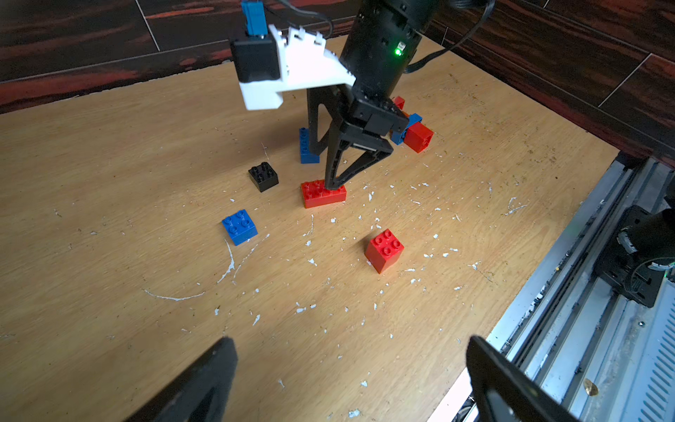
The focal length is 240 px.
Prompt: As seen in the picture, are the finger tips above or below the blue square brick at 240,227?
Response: The finger tips appear below the blue square brick at 240,227 in the picture.

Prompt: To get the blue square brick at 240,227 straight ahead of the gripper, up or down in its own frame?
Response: Move the gripper down.

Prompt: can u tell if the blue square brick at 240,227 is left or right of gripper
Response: Left, judging by the image.

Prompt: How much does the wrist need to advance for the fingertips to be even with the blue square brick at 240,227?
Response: Estimated 20.0 cm.

